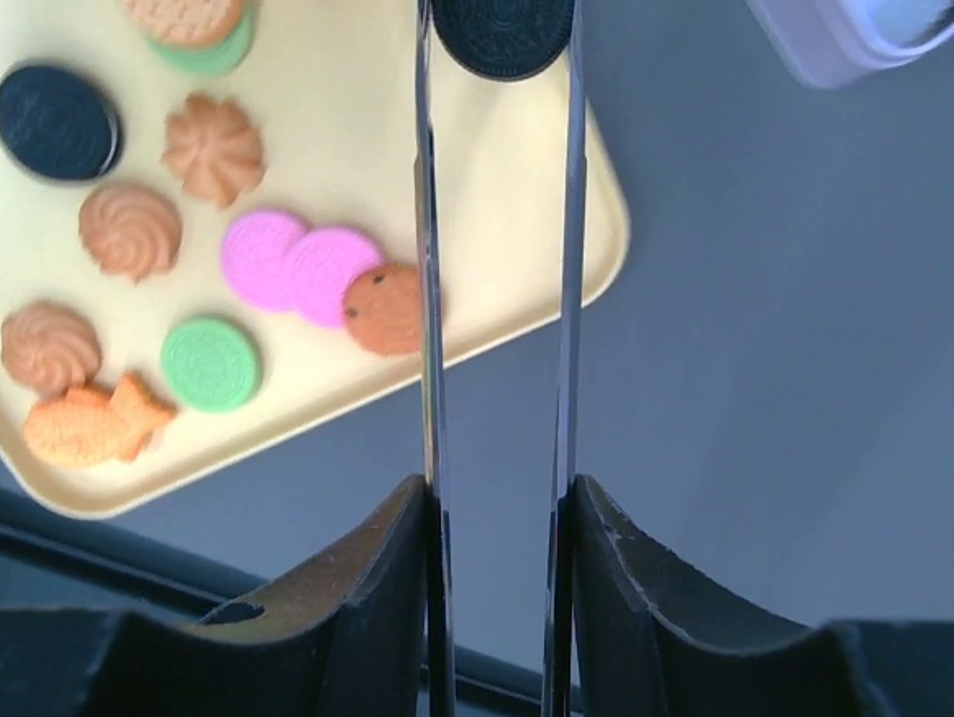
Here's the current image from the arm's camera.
The green cookie located at column 210, row 361 and the orange cookie located at column 86, row 427 differ in distance from the gripper's fingertips, and the farther object is the orange cookie.
To reach the black cookie located at column 56, row 123, the green cookie located at column 210, row 361 would have to move horizontally in the image, toward the left.
As seen in the photo, from the round tan cookie located at column 177, row 23 the gripper is off to the right.
The answer for where the black cookie located at column 56, row 123 is vertically in the image relative to the orange cookie located at column 86, row 427 is up.
The orange cookie located at column 86, row 427 is the target; the vertical direction the round tan cookie located at column 177, row 23 needs to travel in the image is down.
